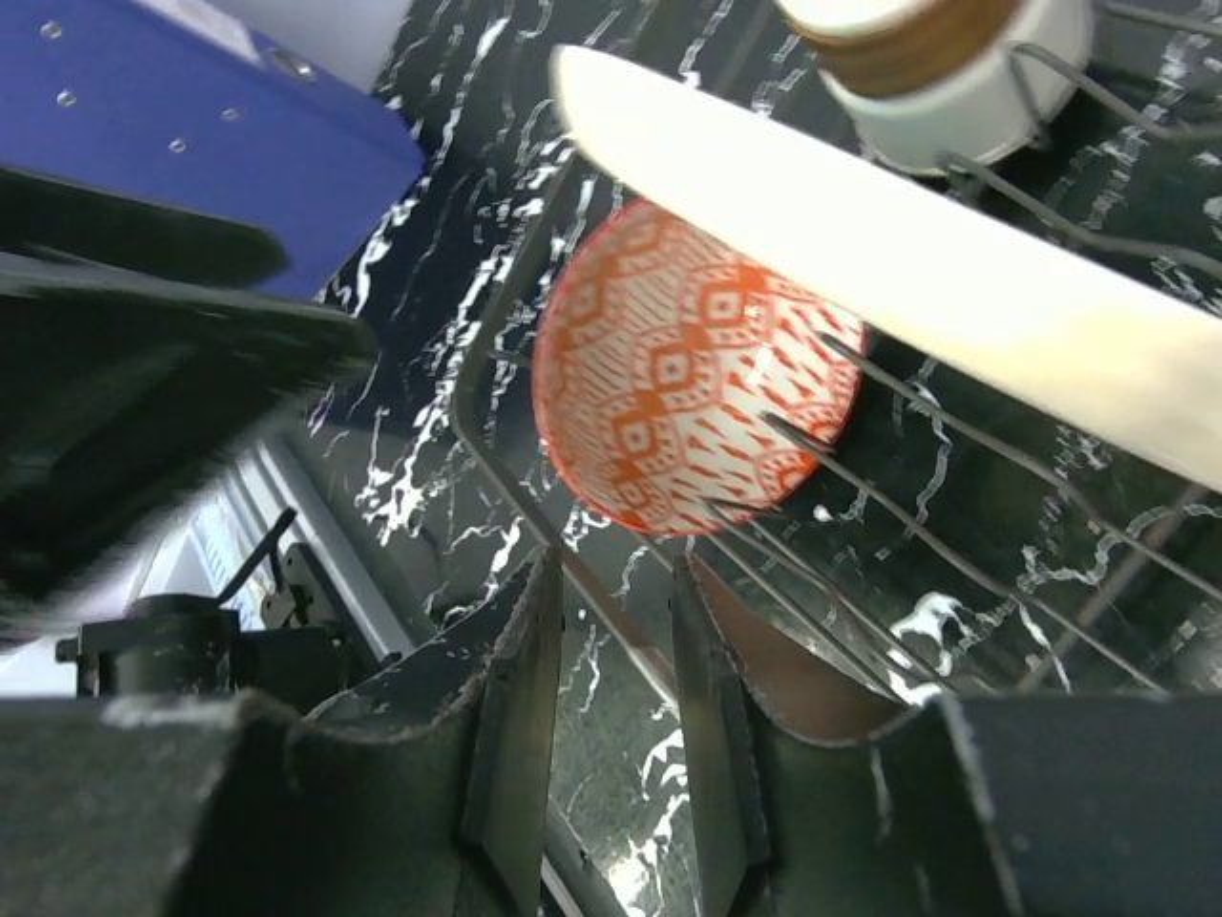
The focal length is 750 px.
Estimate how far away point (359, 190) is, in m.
0.493
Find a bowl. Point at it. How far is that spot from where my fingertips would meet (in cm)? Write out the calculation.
Where the fingertips would meet: pixel (609, 564), depth ≈ 14.9 cm
Bowl: pixel (673, 342), depth ≈ 28.2 cm
Forward = object depth - fingertip depth = 28.2 - 14.9 = 13.3 cm
Right of the fingertips ≈ 2.2 cm
Down from the fingertips ≈ -6.6 cm
Straight-line distance = sqrt(forward^2 + right^2 + down^2) = sqrt(13.3^2 + 2.2^2 + (-6.6)^2) = 15.0 cm
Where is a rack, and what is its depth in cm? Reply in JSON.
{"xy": [1066, 621], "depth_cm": 24.2}
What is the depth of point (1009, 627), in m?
0.253
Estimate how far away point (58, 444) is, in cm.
13.1
